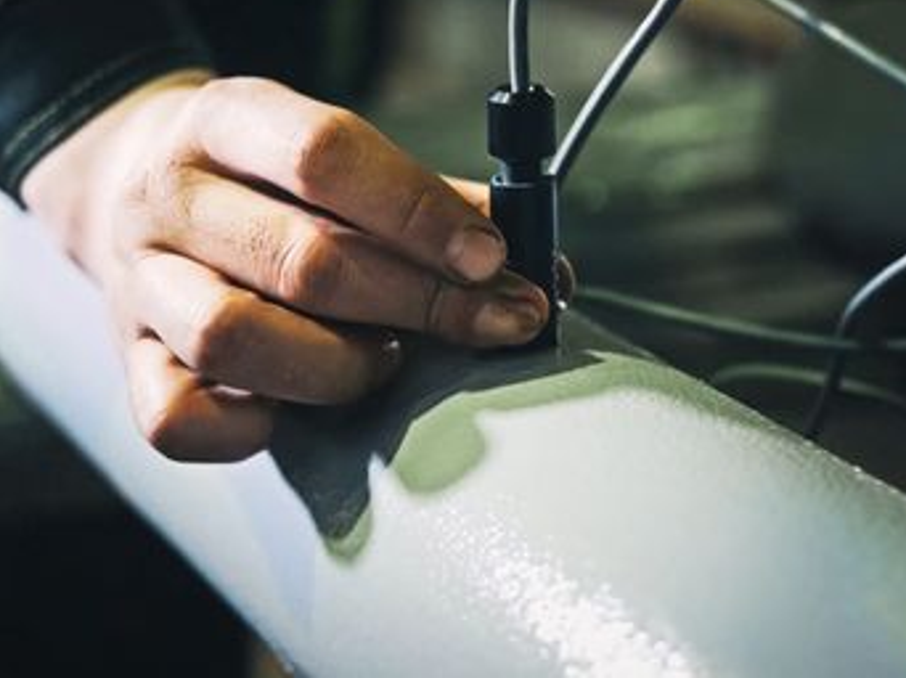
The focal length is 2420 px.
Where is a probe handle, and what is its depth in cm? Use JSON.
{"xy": [528, 192], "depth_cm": 52.3}
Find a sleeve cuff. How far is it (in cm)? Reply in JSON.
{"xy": [59, 64], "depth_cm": 68.9}
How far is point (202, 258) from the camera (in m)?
0.549
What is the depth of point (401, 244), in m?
0.516
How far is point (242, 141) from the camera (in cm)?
54.0
